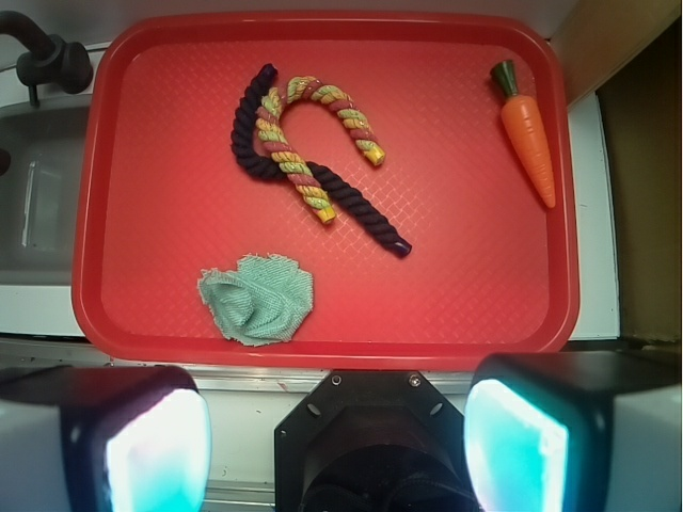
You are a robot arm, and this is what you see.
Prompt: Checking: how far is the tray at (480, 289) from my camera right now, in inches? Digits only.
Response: 10.9

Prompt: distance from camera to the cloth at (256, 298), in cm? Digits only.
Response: 26.9

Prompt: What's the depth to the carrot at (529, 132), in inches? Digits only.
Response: 10.6

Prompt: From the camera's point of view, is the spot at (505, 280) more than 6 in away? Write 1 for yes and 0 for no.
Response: 1

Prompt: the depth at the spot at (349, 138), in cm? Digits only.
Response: 28.9

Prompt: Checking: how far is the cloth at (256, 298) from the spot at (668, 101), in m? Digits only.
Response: 0.328

